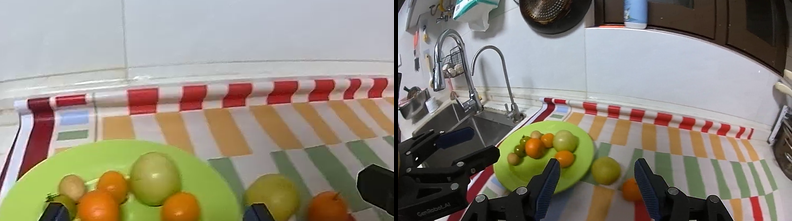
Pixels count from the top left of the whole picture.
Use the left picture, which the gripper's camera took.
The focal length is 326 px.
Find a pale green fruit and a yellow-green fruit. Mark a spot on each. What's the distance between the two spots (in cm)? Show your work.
Pale green fruit: pixel (154, 179), depth ≈ 28.7 cm
Yellow-green fruit: pixel (274, 197), depth ≈ 26.1 cm
Difference in the image plane ≈ 10.4 cm
Depth difference = 28.7 - 26.1 = 2.6 cm
Distance = √(difference in the image plane² + depth difference²) = √(10.4² + 2.6²) = 10.7 cm
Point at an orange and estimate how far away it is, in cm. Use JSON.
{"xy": [328, 213], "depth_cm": 25.8}
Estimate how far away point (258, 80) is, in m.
0.450
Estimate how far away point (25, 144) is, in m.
0.398
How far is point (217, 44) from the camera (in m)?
0.436
